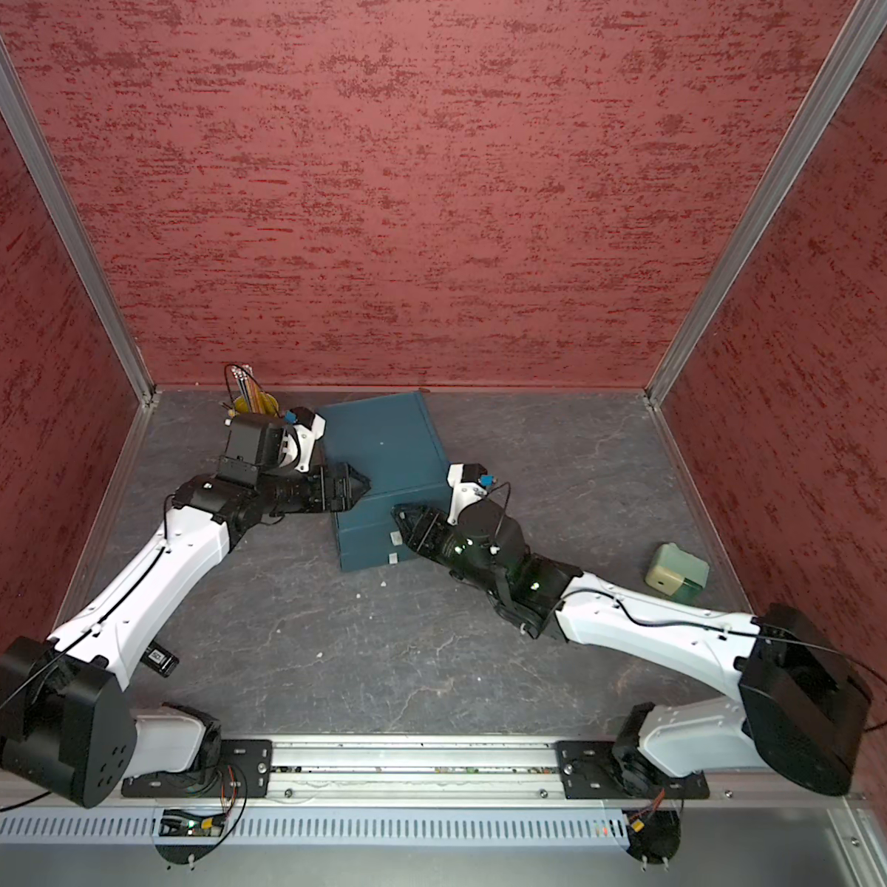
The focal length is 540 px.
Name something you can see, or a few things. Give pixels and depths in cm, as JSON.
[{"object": "yellow pencil cup", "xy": [263, 403], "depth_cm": 106.7}, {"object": "aluminium front rail", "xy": [337, 811], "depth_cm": 72.4}]
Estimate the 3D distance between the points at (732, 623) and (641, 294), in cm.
78.2
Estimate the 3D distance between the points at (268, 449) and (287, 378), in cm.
63.3
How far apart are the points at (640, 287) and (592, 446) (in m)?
0.33
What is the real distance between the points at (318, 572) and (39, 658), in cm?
56.0
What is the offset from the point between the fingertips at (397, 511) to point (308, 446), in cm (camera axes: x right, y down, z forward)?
-12.5, -10.0, -6.9
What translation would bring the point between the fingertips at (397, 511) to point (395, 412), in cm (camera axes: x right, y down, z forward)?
0.0, -15.4, 9.1
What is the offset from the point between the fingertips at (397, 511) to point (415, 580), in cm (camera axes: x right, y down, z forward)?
3.6, 13.8, 13.1
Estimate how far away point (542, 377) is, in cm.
125.6
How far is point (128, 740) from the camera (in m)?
0.45
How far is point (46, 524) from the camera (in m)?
0.91
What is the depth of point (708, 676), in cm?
47.5
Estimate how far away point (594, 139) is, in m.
0.85
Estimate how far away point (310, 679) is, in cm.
83.8
